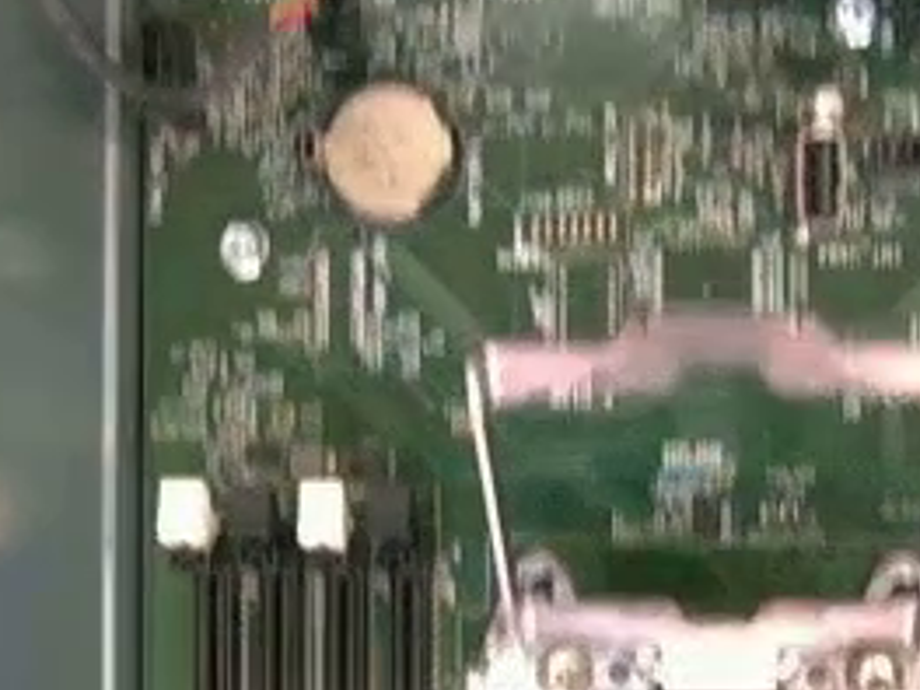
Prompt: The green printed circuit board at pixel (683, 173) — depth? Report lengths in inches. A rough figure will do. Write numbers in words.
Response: eight inches

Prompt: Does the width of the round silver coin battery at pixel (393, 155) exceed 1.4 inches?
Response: no

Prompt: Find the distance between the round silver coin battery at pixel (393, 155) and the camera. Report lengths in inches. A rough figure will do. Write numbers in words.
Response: eight inches

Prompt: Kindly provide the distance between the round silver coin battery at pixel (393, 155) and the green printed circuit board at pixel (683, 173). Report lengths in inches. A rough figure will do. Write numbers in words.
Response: two inches

